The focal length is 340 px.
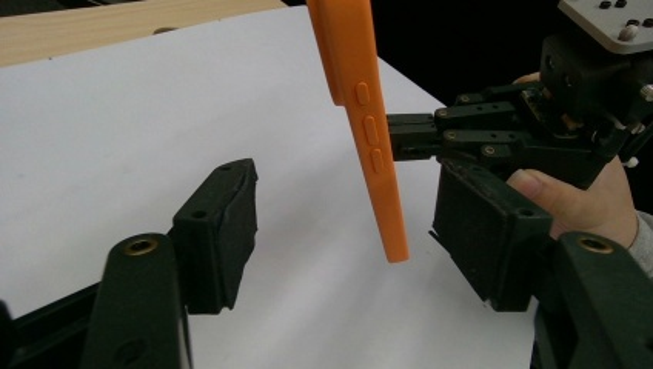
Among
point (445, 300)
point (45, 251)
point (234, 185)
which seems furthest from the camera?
point (445, 300)

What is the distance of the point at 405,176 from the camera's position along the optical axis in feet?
1.26

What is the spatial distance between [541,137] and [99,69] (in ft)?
1.21

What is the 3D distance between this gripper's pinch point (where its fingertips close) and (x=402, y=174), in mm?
284

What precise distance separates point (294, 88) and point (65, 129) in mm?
235

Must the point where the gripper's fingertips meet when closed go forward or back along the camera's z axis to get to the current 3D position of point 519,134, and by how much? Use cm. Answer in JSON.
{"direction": "forward", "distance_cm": 7.6}

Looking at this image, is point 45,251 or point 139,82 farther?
point 139,82

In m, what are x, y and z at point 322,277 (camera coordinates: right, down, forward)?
(-0.003, 0.074, 0.267)

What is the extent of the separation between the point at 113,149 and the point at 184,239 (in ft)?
0.80

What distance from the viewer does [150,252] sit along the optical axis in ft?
0.22

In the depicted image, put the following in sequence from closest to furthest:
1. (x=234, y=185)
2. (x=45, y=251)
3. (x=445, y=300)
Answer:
1. (x=234, y=185)
2. (x=45, y=251)
3. (x=445, y=300)

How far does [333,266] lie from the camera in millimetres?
277

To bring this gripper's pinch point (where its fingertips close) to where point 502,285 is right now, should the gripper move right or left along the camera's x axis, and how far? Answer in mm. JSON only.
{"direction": "right", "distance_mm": 33}

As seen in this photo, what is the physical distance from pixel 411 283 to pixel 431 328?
0.04 metres

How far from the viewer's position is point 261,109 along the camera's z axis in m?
0.36

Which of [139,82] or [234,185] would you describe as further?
[139,82]

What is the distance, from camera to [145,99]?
1.026 ft

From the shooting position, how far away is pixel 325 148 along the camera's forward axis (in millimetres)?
364

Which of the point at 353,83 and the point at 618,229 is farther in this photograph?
the point at 618,229

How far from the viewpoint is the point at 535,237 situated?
7.5 cm

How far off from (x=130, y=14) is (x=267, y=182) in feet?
1.00

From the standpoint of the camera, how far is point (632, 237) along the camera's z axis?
0.20 meters

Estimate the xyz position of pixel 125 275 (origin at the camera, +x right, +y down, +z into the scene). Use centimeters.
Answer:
(-3.7, 1.7, 6.2)

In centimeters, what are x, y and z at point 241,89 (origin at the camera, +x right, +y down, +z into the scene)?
(-9.5, -10.6, 37.1)

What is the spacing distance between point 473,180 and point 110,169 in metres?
0.27

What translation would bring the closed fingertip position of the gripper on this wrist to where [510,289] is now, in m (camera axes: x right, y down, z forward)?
(0.034, 0.023, -0.032)

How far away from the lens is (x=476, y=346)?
0.921 ft
